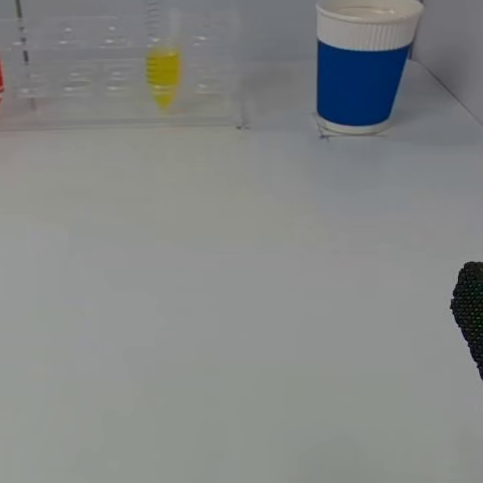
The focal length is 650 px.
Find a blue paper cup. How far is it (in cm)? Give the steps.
Pixel: (366, 26)
Edges: (318, 63), (404, 63)
Apparent size = 404 - 318 = 86 px
Physical size ≈ 6.2 cm
Distance = focal length × physical size / apparent size = 650 × 6.2 / 86 = 46.9 cm
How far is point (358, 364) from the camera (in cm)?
31.6
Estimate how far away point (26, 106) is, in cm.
54.8
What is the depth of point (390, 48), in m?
0.468
